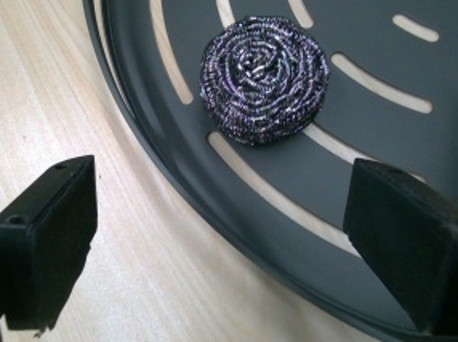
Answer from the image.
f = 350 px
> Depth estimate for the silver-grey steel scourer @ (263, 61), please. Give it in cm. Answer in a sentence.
The silver-grey steel scourer @ (263, 61) lies at roughly 15.3 centimetres from the camera.
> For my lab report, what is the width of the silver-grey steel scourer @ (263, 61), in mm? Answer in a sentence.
The width across the silver-grey steel scourer @ (263, 61) works out to 57 millimetres.
